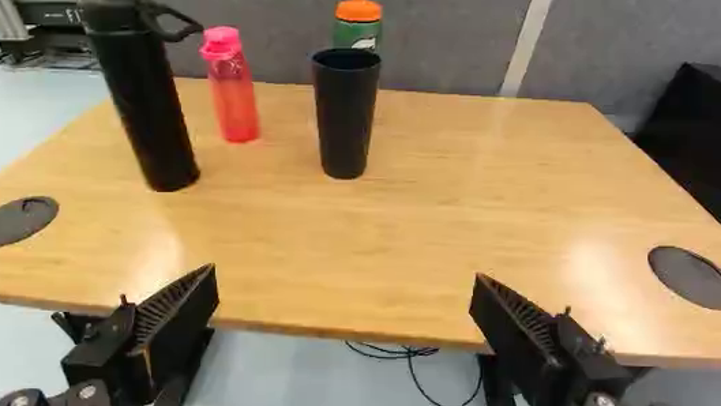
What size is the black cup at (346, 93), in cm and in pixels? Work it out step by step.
Physical span: about 17.8 cm
Opposite edges: (346, 48), (346, 177)
Span in pixels = 177 - 48 = 129 px
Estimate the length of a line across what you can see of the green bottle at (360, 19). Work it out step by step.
Physical span: about 6.7 cm
Opposite edges: (336, 17), (381, 21)
Span in pixels = sqrt((381 - 336)^2 + (21 - 17)^2) = 45 px
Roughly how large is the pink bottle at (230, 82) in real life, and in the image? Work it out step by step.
Physical span: about 17.7 cm
Opposite edges: (216, 27), (245, 141)
Span in pixels = sqrt((245 - 216)^2 + (141 - 27)^2) = 118 px
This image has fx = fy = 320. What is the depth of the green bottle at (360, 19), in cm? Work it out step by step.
Depth = focal length * physical span / span in pixels = 320 * 6.7 / 45 = 47.6 cm
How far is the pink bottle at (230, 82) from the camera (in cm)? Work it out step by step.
Depth = focal length * physical span / span in pixels = 320 * 17.7 / 118 = 48.0 cm
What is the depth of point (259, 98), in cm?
70.1
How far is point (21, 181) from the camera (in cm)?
45.9
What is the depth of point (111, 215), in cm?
42.0
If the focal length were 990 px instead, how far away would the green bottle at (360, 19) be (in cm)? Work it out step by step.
Depth = focal length * physical span / span in pixels = 990 * 6.7 / 45 = 147.4 cm
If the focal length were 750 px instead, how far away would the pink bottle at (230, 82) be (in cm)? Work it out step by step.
Depth = focal length * physical span / span in pixels = 750 * 17.7 / 118 = 112.5 cm
